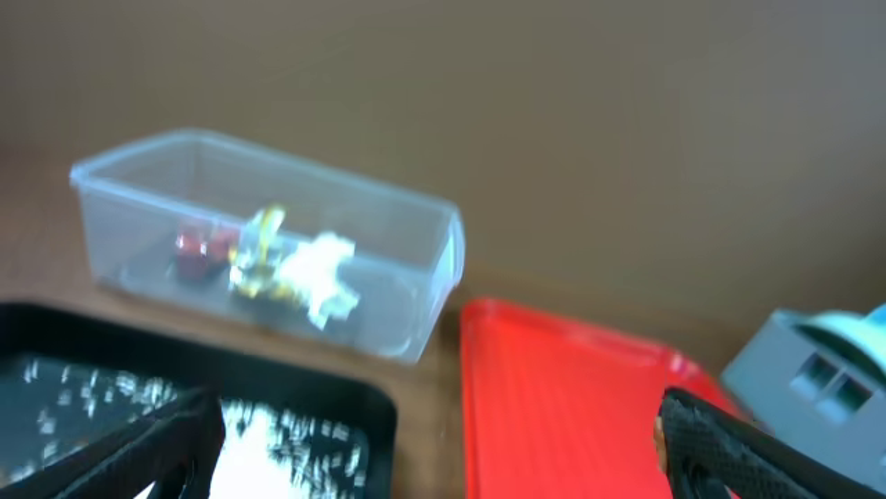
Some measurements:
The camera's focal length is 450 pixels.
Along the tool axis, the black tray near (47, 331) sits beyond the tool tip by 16.8 cm.
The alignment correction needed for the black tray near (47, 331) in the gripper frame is 26.1 cm to the left and 10.5 cm down.
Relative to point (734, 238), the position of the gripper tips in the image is lower.
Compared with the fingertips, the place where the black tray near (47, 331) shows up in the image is higher.
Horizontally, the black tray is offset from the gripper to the left.
